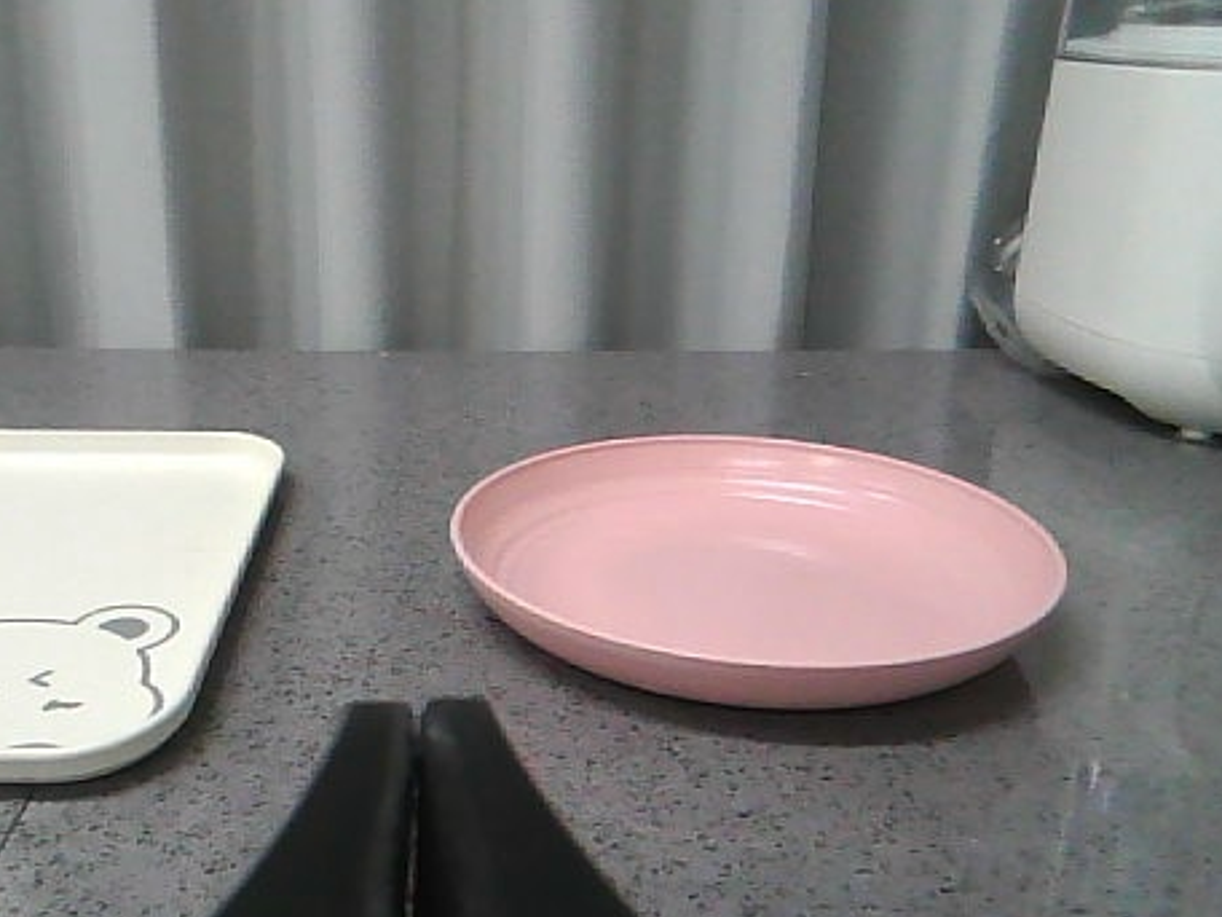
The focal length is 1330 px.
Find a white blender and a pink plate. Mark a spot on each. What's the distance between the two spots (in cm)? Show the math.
White blender: at (1150, 266), depth ≈ 59.7 cm
Pink plate: at (786, 575), depth ≈ 46.8 cm
Difference across the image ≈ 23.5 cm
Depth difference = 59.7 − 46.8 = 12.9 cm
Straight-line distance = √(difference across the image² + depth difference²) = √(23.5² + 12.9²) = 26.8 cm
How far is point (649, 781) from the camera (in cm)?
36.0
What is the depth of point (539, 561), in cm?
47.7
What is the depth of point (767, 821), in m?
0.342
